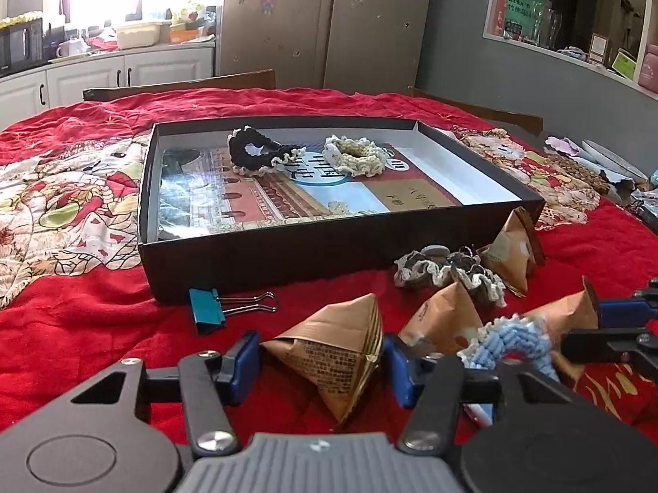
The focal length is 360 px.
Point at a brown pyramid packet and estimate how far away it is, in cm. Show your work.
Position in the image: (334, 349)
Opposite edges: (307, 378), (378, 310)
Size in the image = sqrt((378 - 307)**2 + (378 - 310)**2) = 98 px
Real size ~ 4.0 cm
Distance = focal length * real size / size in the image = 360 * 4.0 / 98 = 14.7 cm
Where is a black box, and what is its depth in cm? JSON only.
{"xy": [260, 258], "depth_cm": 19.1}
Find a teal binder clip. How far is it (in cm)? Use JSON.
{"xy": [210, 315], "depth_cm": 17.6}
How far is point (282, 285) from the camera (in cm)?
20.9
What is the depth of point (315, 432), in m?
0.136
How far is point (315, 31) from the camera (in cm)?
126.4
